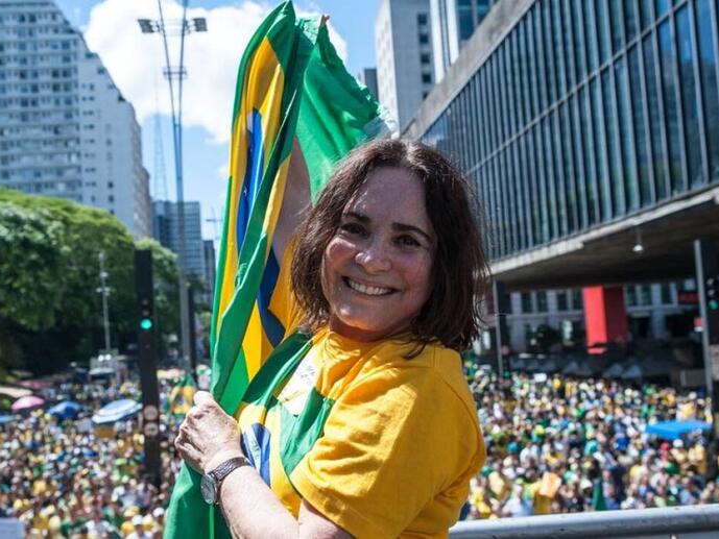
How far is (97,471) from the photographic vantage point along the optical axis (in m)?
14.7

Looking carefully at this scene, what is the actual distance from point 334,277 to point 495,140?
32.9m

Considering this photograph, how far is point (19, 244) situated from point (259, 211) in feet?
110

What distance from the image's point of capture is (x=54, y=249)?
34.5 metres

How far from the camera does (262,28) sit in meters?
2.24

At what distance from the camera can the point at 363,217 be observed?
62.9 inches

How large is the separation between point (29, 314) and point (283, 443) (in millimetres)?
34593

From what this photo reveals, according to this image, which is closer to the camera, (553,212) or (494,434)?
(494,434)

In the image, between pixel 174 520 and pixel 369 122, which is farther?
pixel 369 122

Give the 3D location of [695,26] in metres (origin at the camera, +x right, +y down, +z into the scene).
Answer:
(7.53, -5.45, 17.87)

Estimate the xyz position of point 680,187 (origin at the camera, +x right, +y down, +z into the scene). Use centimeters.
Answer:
(765, -196, 1897)

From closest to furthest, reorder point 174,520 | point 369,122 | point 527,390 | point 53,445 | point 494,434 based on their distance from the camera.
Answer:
point 174,520, point 369,122, point 494,434, point 53,445, point 527,390

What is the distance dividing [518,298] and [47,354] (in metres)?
32.6

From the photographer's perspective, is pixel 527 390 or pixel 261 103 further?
pixel 527 390

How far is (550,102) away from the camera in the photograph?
89.7 feet

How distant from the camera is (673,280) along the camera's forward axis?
4576cm

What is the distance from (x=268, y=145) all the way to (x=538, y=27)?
2693cm

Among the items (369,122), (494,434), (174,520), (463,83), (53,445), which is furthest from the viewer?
(463,83)

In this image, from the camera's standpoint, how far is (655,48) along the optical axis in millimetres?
19741

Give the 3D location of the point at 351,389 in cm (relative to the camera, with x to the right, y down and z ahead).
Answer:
(-2, 22, 143)

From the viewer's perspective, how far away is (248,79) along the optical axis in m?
2.24

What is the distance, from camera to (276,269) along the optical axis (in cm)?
210

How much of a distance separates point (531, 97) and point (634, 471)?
65.6ft
